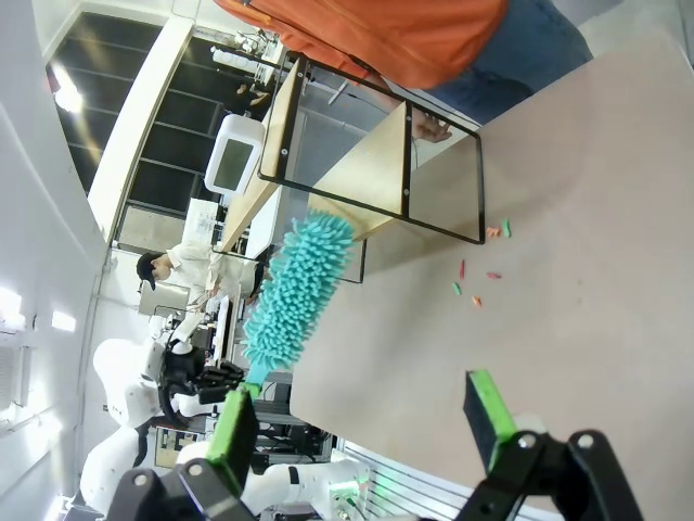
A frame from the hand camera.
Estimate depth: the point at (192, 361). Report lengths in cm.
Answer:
64.2 centimetres
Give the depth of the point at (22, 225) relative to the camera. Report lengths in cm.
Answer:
214.4 centimetres
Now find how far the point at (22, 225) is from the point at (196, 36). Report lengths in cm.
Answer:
486.3 centimetres
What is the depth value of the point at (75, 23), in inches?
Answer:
179.1 inches
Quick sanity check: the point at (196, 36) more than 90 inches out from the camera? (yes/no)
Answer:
yes
